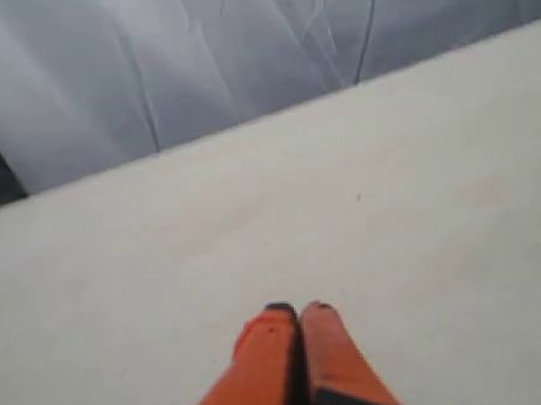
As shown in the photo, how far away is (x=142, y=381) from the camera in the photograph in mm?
387

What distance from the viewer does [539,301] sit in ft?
1.116

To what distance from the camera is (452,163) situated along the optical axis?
1.605 feet

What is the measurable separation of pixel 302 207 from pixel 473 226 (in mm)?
144

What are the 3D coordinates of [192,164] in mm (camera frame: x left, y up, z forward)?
(82, 40, 637)

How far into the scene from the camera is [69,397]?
1.300 feet

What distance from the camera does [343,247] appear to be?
0.438m

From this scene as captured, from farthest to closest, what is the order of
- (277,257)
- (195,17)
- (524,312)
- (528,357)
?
(195,17) > (277,257) > (524,312) > (528,357)

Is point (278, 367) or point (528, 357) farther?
point (528, 357)

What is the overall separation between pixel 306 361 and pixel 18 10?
0.741 m

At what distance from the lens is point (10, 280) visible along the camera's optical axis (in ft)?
1.793

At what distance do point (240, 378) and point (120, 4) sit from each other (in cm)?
72.8

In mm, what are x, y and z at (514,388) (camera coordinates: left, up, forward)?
(-121, -92, 300)

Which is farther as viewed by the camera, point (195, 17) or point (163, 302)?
point (195, 17)

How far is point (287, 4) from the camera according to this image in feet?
2.538

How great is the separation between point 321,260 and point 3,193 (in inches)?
26.98

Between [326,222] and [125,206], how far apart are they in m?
0.227

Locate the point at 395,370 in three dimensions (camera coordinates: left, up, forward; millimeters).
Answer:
(-69, -92, 332)

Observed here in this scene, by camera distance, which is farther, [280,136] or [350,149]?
[280,136]

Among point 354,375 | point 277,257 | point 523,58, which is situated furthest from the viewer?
point 523,58

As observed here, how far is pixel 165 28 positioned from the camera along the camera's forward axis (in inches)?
30.13

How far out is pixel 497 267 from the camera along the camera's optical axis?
37.3cm

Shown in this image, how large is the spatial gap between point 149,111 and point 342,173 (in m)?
0.371
